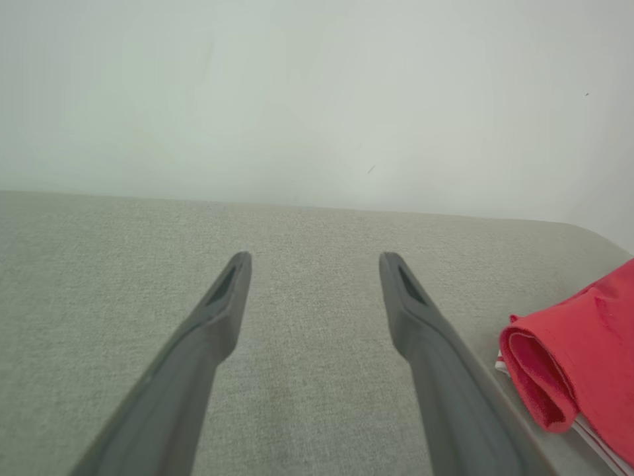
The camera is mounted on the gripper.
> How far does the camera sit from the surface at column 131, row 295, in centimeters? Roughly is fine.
20 centimeters
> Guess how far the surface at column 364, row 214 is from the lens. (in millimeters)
386 millimeters
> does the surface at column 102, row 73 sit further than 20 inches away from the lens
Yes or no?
no
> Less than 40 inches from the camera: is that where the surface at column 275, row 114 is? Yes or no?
yes
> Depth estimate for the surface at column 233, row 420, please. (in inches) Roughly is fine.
6 inches
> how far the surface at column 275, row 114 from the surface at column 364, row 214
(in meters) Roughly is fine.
0.19 meters
